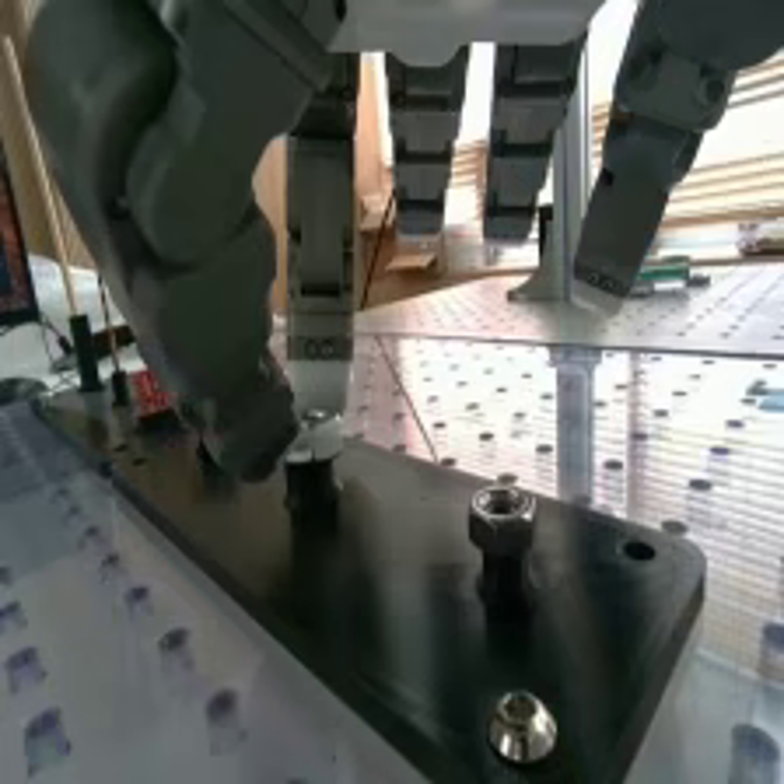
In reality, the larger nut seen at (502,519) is 12mm wide.
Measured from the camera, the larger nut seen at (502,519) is 92mm away.
